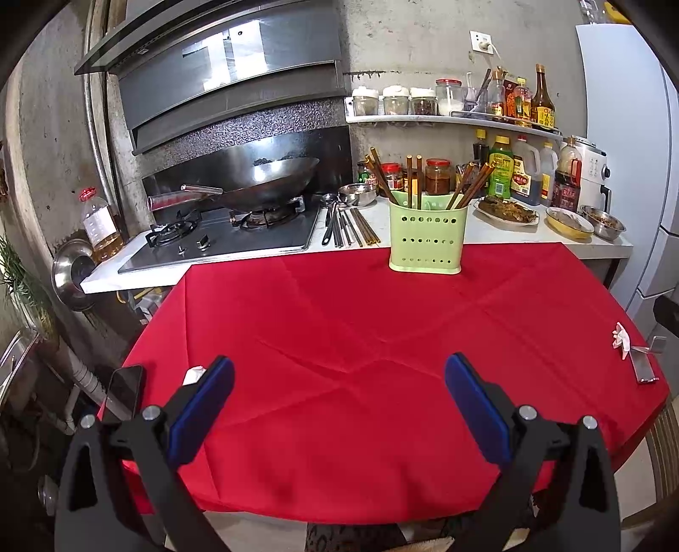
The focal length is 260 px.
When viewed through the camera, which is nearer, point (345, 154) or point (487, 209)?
point (487, 209)

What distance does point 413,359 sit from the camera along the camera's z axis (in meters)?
0.33

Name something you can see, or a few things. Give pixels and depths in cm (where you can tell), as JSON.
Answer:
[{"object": "gas hob", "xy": [221, 242], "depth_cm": 69.0}, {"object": "wok", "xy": [259, 184]}, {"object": "small steel bowl", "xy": [360, 195], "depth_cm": 77.7}, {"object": "range hood", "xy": [229, 80], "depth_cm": 62.9}, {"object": "dark phone", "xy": [123, 389]}, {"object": "oil bottle", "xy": [99, 224]}]

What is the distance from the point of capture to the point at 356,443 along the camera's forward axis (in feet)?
0.81

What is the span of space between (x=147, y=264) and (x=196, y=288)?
0.33 metres

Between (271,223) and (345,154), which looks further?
(345,154)

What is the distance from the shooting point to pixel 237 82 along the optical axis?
2.086 feet

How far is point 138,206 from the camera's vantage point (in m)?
0.96

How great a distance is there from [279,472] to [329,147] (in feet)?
3.00

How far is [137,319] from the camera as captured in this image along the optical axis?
0.91 metres

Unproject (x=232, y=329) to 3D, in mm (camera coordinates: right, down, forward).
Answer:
(-177, 72, 409)

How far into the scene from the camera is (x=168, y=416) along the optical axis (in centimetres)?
6.4

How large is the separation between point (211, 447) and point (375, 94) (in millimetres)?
908

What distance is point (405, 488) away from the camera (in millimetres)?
195

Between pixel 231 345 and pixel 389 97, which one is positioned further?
pixel 389 97

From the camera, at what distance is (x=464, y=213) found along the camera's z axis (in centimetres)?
39.7

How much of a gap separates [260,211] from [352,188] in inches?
11.96

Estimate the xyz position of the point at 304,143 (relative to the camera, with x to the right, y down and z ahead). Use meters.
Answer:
(-0.123, -0.504, 0.821)
